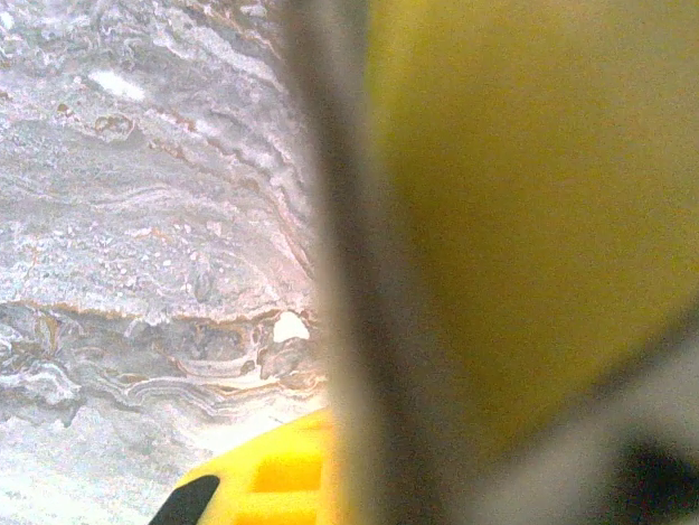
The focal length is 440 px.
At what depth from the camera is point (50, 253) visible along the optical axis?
0.827ft

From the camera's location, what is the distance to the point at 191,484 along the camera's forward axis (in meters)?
0.061

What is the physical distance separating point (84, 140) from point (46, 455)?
0.180 m

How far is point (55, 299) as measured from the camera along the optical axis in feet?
0.822

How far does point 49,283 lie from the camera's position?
0.251 meters

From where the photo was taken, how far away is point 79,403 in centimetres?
24.9

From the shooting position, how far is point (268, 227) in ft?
0.894

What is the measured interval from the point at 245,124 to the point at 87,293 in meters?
0.137

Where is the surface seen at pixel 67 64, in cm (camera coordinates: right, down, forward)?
(-16.8, -11.8, 26.1)

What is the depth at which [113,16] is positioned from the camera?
267mm

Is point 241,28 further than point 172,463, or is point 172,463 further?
point 241,28

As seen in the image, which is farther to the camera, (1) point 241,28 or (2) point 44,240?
(1) point 241,28

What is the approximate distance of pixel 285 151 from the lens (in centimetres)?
27.8

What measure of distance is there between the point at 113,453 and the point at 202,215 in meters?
0.146

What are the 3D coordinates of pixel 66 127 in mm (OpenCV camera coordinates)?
(-167, -80, 259)

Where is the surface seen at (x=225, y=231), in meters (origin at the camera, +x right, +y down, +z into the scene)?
(-0.075, -0.019, 0.268)

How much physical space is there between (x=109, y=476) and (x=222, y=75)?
0.246 metres

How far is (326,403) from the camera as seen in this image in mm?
268

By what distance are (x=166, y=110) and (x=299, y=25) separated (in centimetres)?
10.2

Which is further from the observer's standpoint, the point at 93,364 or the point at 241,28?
the point at 241,28

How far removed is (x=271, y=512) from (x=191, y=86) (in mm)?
269
